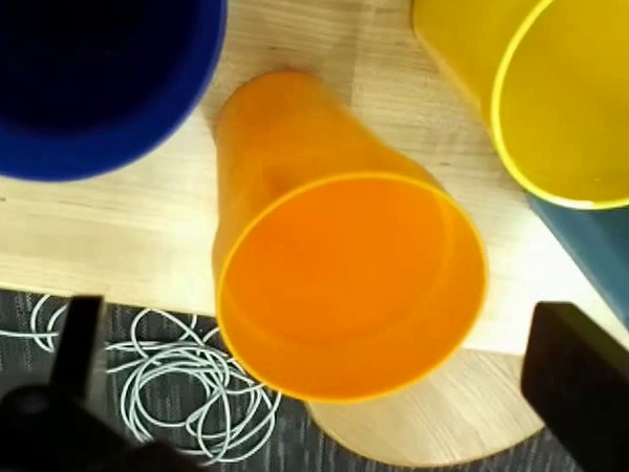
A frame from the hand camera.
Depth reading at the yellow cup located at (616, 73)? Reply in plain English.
I'd estimate 32.1 centimeters.
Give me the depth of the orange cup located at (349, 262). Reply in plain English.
Looks like 31.1 centimeters.
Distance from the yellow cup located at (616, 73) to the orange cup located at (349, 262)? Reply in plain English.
Around 12.4 centimeters.
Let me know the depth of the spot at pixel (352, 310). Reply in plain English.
Approximately 30.3 centimeters.
